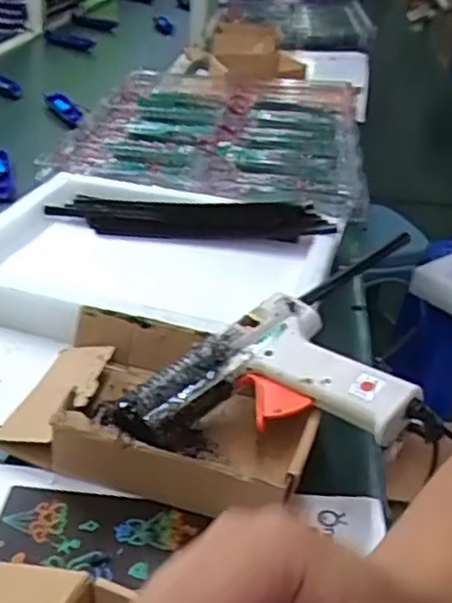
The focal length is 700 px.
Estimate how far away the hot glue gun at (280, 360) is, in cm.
48.9
